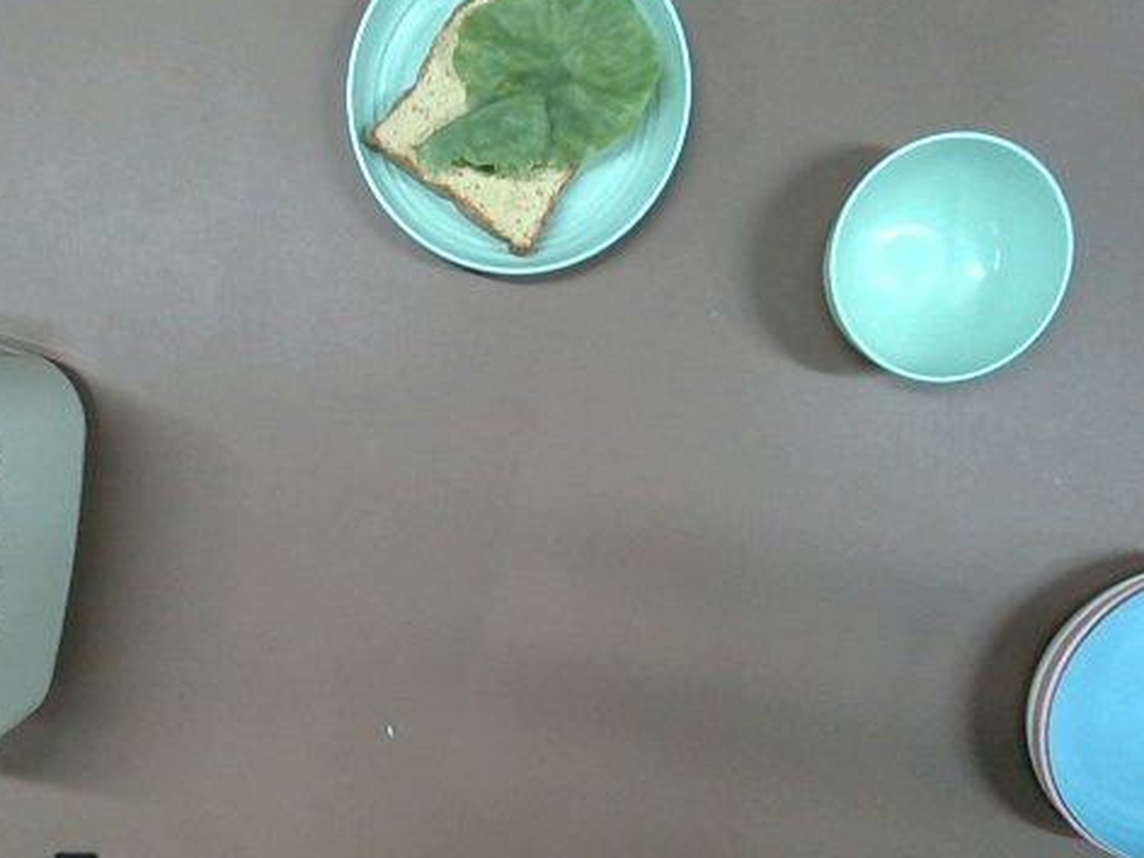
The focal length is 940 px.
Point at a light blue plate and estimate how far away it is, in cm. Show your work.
Location: (1128, 706)
Endpoints: (1127, 599), (1127, 856)
Size in pixels = 856 - 599 = 257 px
True size ≈ 16.6 cm
Distance = focal length × true size / size in pixels = 940 × 16.6 / 257 = 60.7 cm
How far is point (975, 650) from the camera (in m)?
0.61
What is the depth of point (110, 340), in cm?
59.2
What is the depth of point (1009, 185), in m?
0.53
